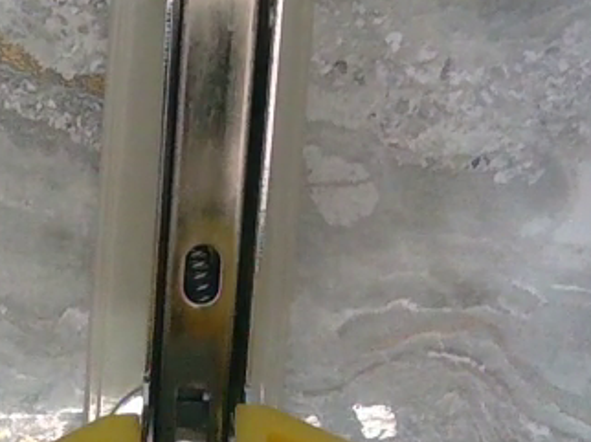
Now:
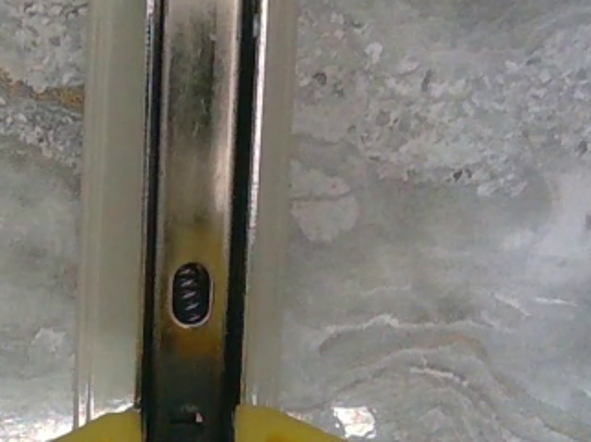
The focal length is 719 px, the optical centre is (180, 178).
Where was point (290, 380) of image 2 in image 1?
[309, 362]
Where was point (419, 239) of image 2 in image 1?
[437, 225]
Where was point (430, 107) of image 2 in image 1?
[448, 95]
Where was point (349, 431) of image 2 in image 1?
[367, 414]
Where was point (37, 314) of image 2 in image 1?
[64, 294]
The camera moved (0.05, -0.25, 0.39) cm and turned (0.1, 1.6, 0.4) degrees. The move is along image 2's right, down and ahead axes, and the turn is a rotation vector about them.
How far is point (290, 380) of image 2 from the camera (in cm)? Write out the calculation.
Same point in image 1: (309, 362)
Lens distortion: small
Without the rotation = (309, 362) rotated by (-0.1, -1.6, -0.4) degrees = (290, 362)
Parallax in y = 362 - 380 = -18 px
Pixels from centre = 362 - 178 = 184 px
Depth = (focal length * move down - pixels from centre * move ahead) / parallax = (719 * (-0.25) - 184 * 0.39) / (-18) = (-179.75 - 71.76) / (-18) = -251.51 / (-18) = 14.0 cm
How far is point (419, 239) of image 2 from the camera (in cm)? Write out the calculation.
Same point in image 1: (437, 225)
Lens distortion: small
Without the rotation = (437, 225) rotated by (-0.1, -1.6, -0.4) degrees = (415, 224)
Parallax in y = 224 - 239 = -15 px
Pixels from centre = 224 - 178 = 46 px
Depth = (focal length * move down - pixels from centre * move ahead) / parallax = (719 * (-0.25) - 46 * 0.39) / (-15) = (-179.75 - 17.94) / (-15) = -197.69 / (-15) = 13.2 cm
